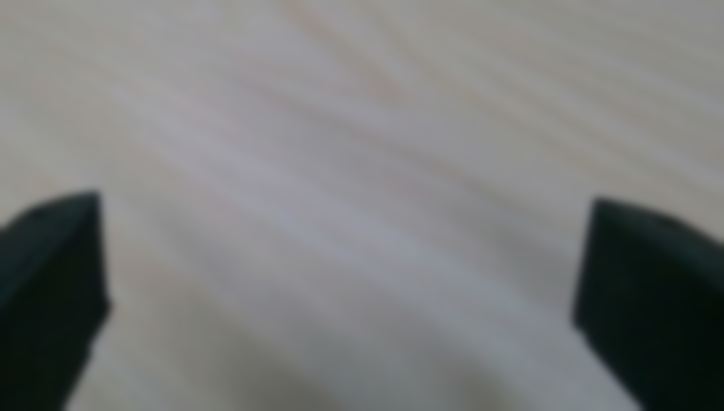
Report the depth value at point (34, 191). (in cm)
15 cm
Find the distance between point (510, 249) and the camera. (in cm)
15 cm
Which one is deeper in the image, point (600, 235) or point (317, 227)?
Point (317, 227)
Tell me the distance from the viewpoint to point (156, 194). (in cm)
15 cm
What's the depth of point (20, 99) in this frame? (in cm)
16 cm
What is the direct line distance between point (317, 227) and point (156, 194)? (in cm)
4 cm
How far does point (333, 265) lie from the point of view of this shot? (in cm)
14 cm
